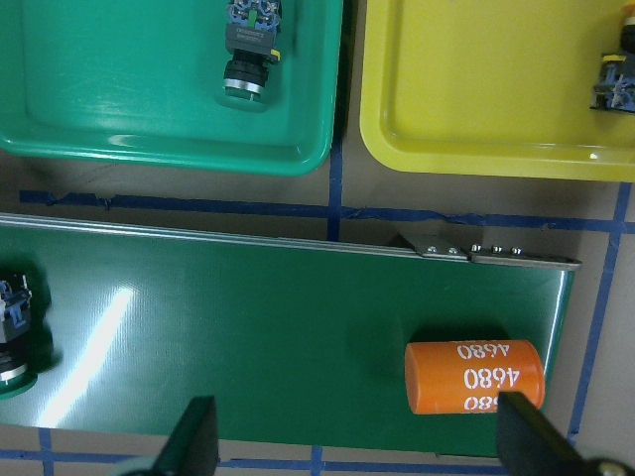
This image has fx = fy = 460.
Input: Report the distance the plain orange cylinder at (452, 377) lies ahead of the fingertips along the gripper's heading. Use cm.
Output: The remaining forward travel before the fingers are even with the plain orange cylinder at (452, 377) is 11.6 cm.
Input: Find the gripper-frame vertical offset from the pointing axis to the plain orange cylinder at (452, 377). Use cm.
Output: For the arm to point straight at the plain orange cylinder at (452, 377), its up/down shift in the gripper's own frame is 4.0 cm down.
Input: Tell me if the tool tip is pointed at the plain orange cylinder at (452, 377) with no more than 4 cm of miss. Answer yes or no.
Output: No.
